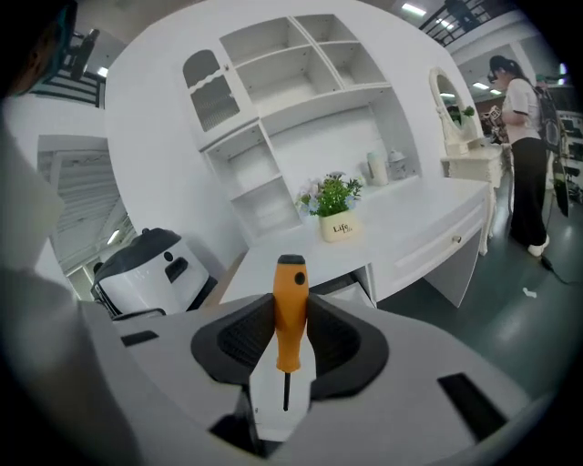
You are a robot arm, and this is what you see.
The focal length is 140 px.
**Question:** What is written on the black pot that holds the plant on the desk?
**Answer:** The pot is not black but pale yellow or cream, and the word "Life" can be read on it.

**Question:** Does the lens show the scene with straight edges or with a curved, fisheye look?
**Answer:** The scene has a curved, fisheye look, with dark corners around the image.

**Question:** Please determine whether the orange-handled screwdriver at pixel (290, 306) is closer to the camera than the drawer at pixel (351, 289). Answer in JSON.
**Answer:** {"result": true}

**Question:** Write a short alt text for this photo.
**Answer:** Wide-angle view of a gripper holding a screwdriver in front of a white desk with shelves and a potted plant.

